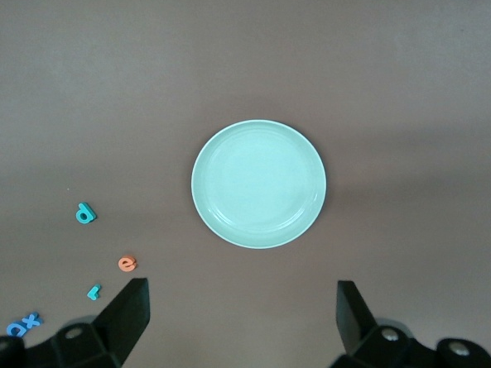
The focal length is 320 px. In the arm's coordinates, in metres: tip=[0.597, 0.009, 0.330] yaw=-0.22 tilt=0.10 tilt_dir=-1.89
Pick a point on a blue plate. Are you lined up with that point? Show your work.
Blue plate: pixel (258, 178)
Where the gripper would land: (259, 163)
Gap right in the image ≈ -0.002 m
Gap up in the image ≈ -0.023 m
Image right, in the arm's axes = (cos(yaw), sin(yaw)) = (cos(-0.22), sin(-0.22)) = (0.976, -0.218)
Image up, in the arm's axes = (-sin(yaw), cos(yaw)) = (0.218, 0.976)
Move = gap right × image right + gap up × image up = -0.002 × (0.976, -0.218) + (-0.023) × (0.218, 0.976) = (-0.007, -0.022) m
Goal = tip + move = (0.597, 0.009) + (-0.007, -0.022) = (0.590, -0.013) m
Length of the move = √((-0.007)² + (-0.022)²) = 0.023 m
Lined up (within 0.02 m)? 0.023 ≥ 0.02, so no
